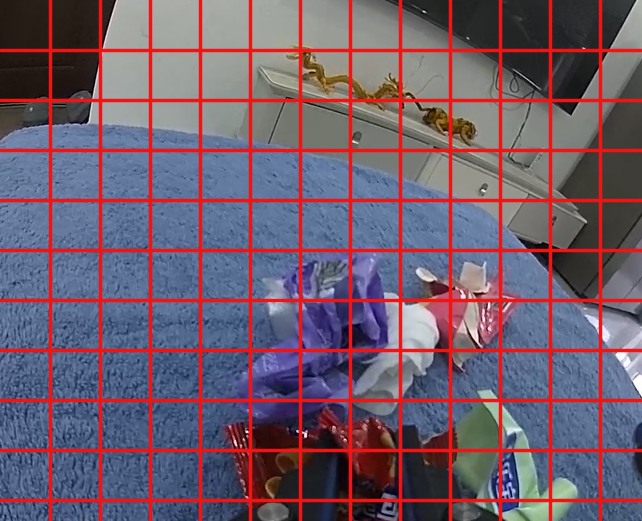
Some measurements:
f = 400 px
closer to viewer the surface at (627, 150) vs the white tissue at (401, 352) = white tissue at (401, 352)
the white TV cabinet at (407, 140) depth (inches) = 52.7
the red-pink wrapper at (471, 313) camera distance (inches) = 8.2
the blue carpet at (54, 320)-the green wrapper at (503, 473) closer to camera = green wrapper
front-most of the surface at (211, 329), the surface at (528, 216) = surface at (211, 329)
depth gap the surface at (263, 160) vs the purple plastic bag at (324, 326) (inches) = 8.0
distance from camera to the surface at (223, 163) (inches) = 12.9
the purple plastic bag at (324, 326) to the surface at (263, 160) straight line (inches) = 9.6
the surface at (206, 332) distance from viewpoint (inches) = 6.8
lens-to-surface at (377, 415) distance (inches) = 6.4
